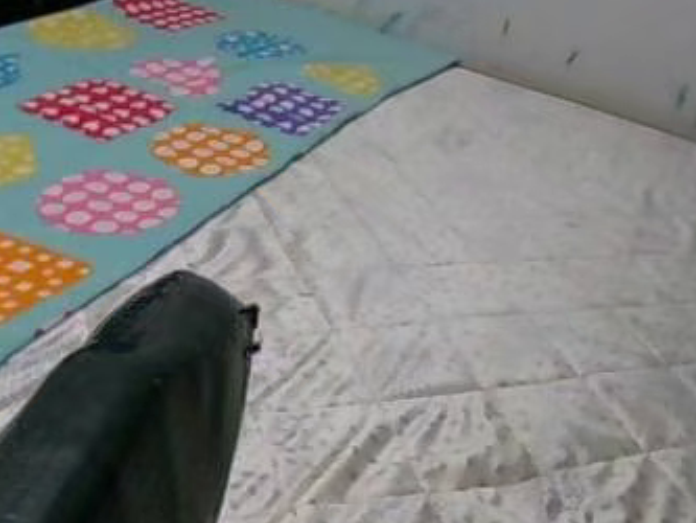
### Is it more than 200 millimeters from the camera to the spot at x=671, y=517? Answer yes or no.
yes

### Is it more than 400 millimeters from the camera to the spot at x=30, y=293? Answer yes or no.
yes

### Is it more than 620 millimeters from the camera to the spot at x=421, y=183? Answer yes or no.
yes

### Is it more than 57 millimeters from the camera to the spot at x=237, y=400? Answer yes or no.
yes

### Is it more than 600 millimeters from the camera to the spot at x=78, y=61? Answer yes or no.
yes

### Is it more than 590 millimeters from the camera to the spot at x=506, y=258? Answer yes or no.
yes

